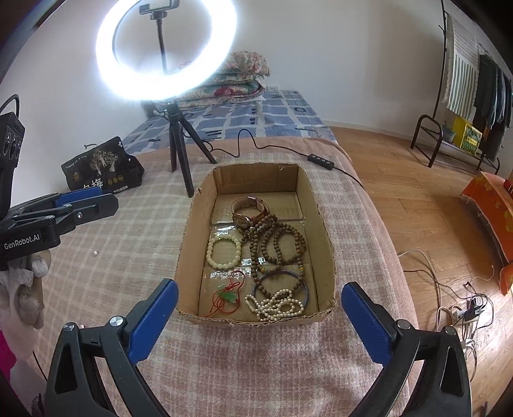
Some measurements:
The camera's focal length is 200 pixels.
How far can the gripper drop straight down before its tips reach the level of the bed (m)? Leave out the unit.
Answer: 0.125
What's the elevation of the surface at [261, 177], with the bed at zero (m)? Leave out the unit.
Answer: 0.038
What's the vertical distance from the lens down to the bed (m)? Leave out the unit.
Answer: 0.245
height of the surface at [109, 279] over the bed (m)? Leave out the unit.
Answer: 0.000
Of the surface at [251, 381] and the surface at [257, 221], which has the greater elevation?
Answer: surface at [257, 221]
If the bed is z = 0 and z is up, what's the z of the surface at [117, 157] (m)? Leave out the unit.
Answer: 0.099
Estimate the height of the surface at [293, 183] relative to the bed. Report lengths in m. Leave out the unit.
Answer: 0.025
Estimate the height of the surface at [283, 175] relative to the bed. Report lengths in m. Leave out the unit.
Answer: 0.042
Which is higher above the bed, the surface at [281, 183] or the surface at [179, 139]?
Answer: surface at [179, 139]
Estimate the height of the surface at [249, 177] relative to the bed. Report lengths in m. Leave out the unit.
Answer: 0.039
